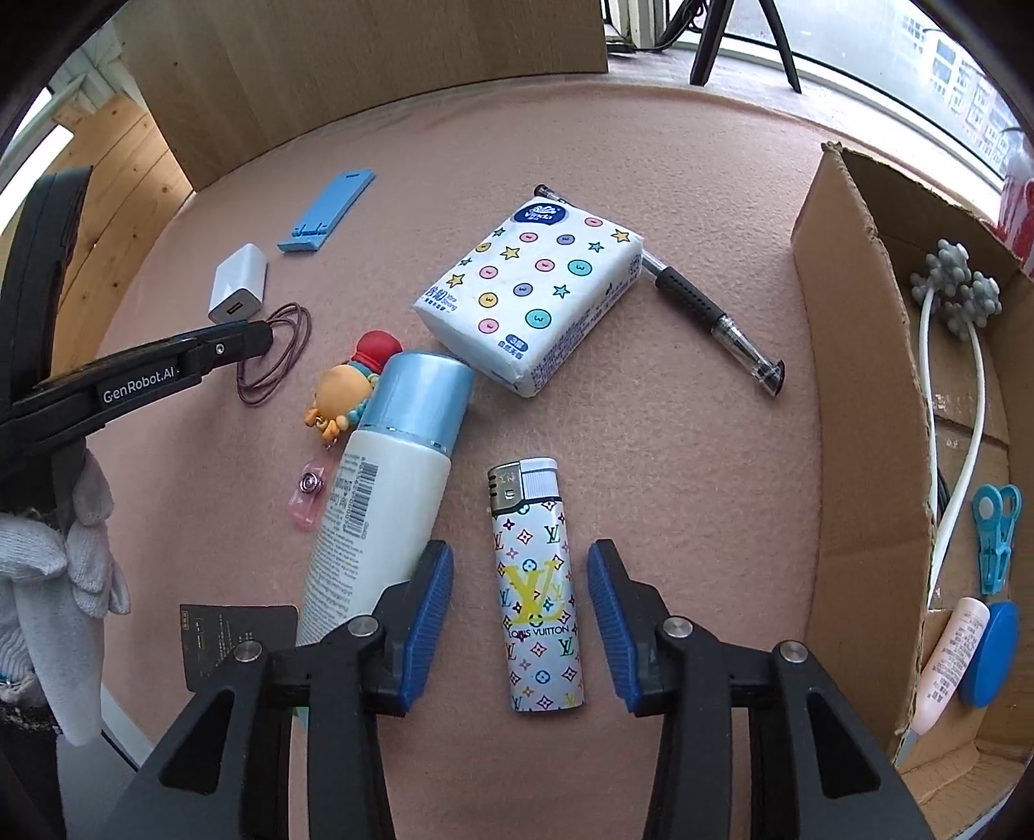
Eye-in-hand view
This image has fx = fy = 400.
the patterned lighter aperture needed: 0.02 m.
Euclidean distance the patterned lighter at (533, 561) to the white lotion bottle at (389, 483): 0.05 m.
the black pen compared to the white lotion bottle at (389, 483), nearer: The white lotion bottle.
